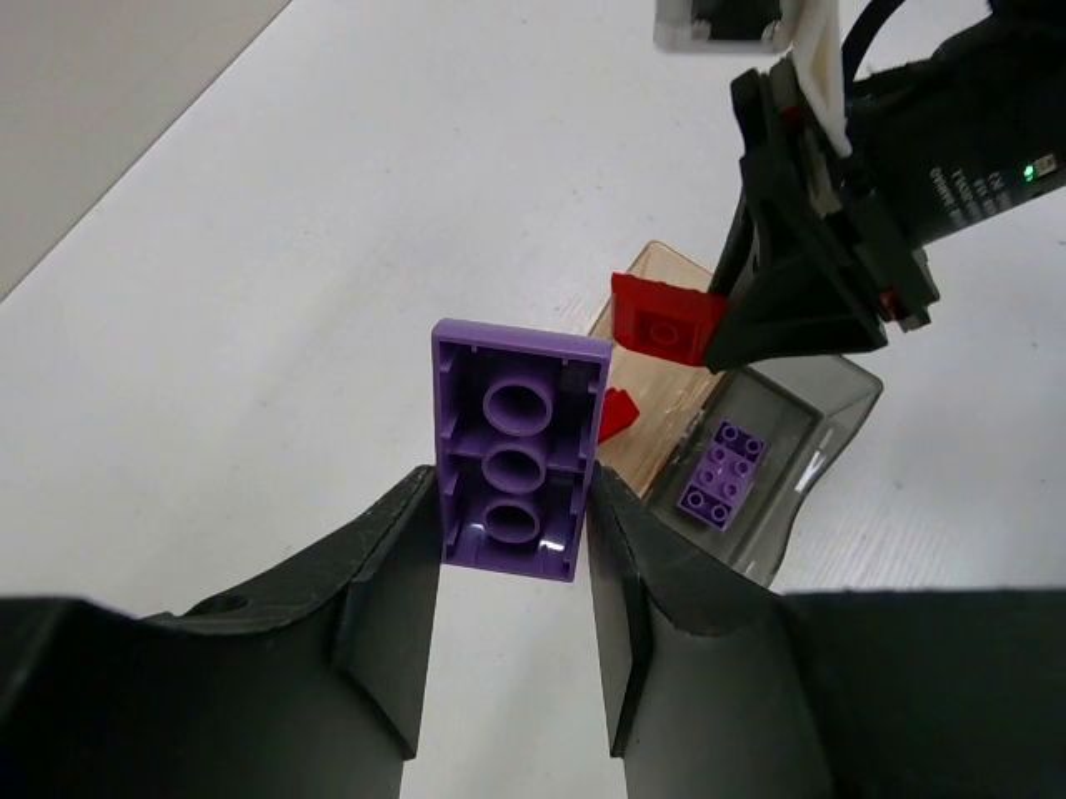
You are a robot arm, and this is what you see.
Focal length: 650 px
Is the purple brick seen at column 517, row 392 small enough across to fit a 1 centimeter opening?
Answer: no
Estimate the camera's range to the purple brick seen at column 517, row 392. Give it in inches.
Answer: Roughly 5 inches from the viewpoint.
